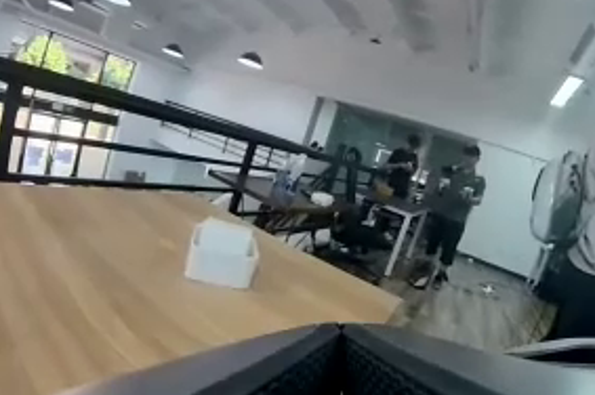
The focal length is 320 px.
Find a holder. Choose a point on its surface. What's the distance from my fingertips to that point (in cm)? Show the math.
Where the fingertips would meet: at (361, 317), depth ≈ 11.0 cm
Holder: at (221, 248), depth ≈ 56.0 cm
Forward = object depth - fingertip depth = 56.0 - 11.0 = 45.0 cm
Right of the fingertips ≈ -22.6 cm
Down from the fingertips ≈ 9.1 cm
Distance = sqrt(forward^2 + right^2 + down^2) = sqrt(45.0^2 + (-22.6)^2 + 9.1^2) = 51.2 cm
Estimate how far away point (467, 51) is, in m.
4.821
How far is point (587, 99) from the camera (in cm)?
442.3
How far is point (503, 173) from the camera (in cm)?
484.8
